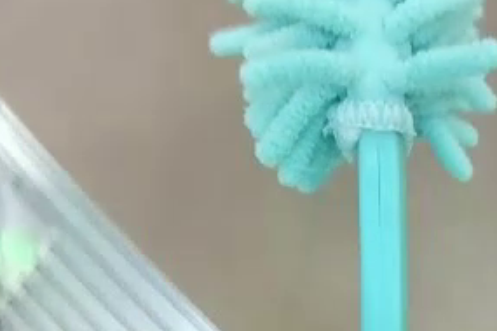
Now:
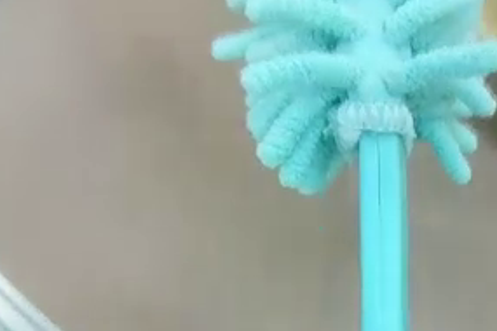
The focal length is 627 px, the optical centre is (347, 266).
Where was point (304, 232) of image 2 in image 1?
hidden
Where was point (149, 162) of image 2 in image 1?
[163, 6]
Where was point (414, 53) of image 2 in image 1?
moved
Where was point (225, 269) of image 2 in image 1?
[230, 117]
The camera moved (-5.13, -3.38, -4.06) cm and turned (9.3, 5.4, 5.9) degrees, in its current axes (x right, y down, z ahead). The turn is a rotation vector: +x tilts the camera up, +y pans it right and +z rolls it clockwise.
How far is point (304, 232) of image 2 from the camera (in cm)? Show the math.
In image 1: hidden, so can't triangulate
Depth ~ 60.7 cm
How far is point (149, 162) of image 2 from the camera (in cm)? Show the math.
In image 1: (163, 6)
Lens distortion: too large to triangulate
Depth ~ 60.7 cm
